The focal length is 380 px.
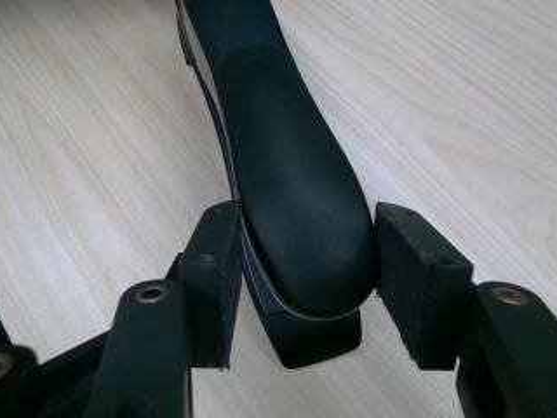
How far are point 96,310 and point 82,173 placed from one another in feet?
0.267

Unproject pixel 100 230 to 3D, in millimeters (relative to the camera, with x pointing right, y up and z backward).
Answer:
(-98, -12, -207)

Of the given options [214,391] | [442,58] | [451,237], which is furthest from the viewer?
[442,58]

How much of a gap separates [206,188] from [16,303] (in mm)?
114

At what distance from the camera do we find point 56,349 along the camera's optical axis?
18.4 centimetres

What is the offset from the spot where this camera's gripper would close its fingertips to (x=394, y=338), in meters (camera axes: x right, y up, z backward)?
(0.048, -0.056, -0.069)

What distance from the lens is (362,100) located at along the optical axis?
233 millimetres

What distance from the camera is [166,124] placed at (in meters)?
0.230

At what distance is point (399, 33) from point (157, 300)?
0.816 ft

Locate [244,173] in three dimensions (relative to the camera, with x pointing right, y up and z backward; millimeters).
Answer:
(-10, 11, -115)

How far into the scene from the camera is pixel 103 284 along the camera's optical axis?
19.6 centimetres

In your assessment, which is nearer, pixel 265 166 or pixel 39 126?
pixel 265 166

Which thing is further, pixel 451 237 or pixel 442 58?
pixel 442 58

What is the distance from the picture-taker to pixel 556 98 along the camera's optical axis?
0.753ft

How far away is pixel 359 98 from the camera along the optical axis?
23.3cm

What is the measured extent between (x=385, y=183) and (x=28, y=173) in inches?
8.17

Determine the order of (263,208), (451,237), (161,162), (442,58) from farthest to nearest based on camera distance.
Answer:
(442,58) > (161,162) > (451,237) > (263,208)

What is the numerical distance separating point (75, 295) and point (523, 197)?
24.4 centimetres

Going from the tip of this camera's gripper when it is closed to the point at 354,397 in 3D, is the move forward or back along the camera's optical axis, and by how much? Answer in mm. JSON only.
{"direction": "forward", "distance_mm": 61}

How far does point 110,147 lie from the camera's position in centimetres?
22.6

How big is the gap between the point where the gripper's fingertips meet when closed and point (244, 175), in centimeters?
2.5

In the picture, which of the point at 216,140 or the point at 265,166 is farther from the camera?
the point at 216,140

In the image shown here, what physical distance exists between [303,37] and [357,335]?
0.190m

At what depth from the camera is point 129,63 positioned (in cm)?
24.9

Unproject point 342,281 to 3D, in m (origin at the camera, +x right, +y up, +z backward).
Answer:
(0.016, -0.018, -0.093)

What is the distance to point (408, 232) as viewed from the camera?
0.084 metres

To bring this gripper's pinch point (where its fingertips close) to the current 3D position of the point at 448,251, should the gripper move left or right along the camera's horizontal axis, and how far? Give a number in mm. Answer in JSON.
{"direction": "right", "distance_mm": 26}
